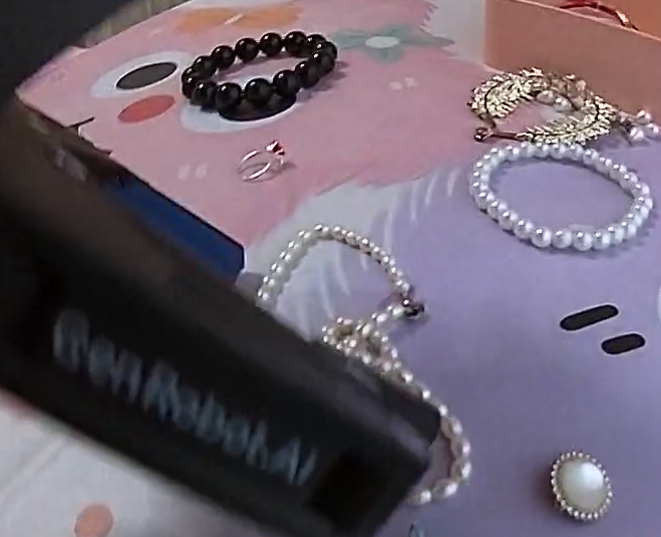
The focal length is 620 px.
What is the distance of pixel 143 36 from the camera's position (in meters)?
0.46

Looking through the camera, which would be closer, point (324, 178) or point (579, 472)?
point (579, 472)

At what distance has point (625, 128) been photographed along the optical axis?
27.9 cm

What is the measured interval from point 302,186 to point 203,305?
196 mm

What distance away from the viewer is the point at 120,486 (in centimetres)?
16.1

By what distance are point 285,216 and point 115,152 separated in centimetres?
12.3

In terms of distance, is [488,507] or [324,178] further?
[324,178]

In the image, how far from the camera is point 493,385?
6.71 inches

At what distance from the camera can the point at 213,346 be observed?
64mm

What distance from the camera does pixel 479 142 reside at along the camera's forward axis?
274 mm

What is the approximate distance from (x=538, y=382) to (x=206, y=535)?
0.10 m

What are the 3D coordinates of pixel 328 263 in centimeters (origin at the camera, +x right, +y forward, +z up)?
(-0.1, 21.8, 0.2)

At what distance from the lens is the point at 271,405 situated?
0.07 metres

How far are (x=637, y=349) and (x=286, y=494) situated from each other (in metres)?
0.15

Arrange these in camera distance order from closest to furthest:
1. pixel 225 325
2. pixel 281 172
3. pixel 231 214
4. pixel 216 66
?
pixel 225 325
pixel 231 214
pixel 281 172
pixel 216 66

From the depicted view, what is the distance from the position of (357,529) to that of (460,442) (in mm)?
88

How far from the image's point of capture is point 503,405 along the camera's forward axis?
0.542ft

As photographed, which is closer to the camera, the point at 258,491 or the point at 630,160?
the point at 258,491

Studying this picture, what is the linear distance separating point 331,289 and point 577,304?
82 millimetres

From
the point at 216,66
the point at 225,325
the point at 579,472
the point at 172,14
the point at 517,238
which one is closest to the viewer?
the point at 225,325

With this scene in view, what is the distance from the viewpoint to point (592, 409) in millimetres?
160

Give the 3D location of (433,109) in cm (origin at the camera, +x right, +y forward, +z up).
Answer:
(4.9, 30.0, 8.1)

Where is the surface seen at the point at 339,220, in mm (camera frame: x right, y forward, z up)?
(3, 237, 19)
